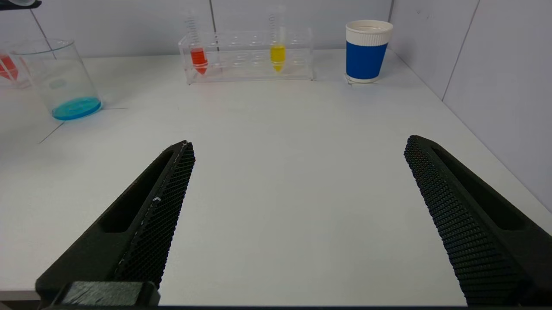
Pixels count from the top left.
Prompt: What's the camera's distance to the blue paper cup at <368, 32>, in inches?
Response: 17.3 in.

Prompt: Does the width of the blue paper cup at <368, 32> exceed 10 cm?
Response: Nope.

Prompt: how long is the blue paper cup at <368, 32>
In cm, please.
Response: 10.7 cm.

